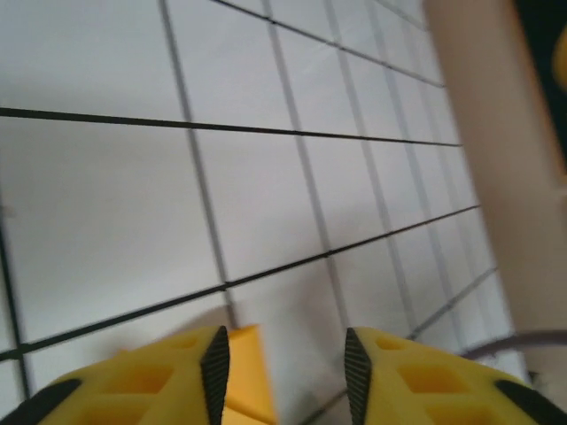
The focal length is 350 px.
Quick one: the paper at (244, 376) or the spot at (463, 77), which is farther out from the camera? The spot at (463, 77)
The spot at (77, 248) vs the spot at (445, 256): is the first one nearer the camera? Yes
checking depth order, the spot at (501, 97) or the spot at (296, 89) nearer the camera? The spot at (296, 89)
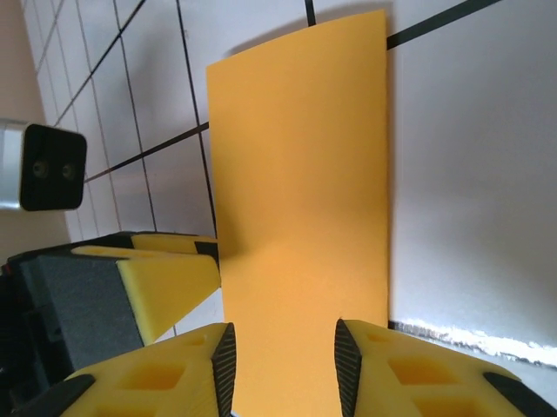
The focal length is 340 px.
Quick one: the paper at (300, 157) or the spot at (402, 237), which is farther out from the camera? The paper at (300, 157)
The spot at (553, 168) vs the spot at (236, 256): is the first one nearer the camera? Yes
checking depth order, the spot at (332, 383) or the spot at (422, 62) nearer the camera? The spot at (422, 62)
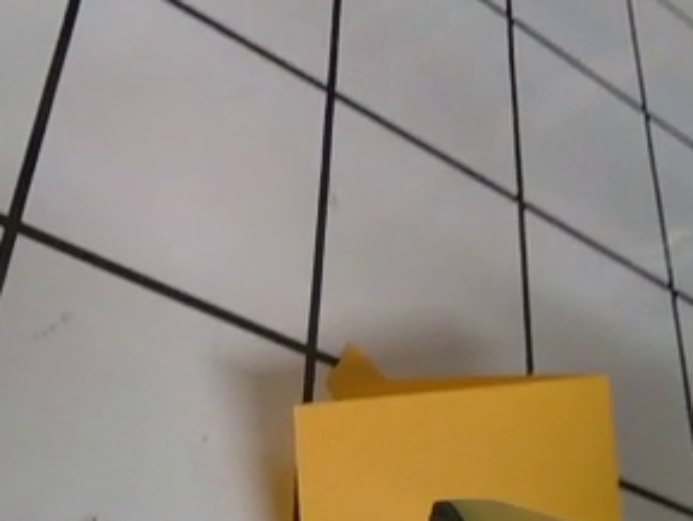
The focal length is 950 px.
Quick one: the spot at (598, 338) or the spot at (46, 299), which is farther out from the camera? The spot at (598, 338)
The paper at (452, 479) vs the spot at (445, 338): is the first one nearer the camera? Yes
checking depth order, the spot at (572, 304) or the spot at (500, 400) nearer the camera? The spot at (500, 400)
